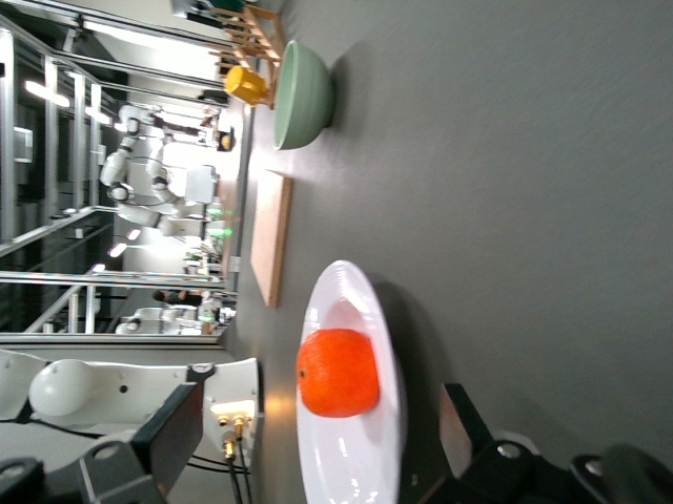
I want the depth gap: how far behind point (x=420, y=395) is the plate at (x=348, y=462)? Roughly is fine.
6 centimetres farther.
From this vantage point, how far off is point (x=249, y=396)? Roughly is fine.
I'd say 78 centimetres.
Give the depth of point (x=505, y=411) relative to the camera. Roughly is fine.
It's 19 centimetres away.
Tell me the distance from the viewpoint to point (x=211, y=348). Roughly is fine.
That's 137 centimetres.
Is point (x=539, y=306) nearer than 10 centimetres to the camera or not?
No.
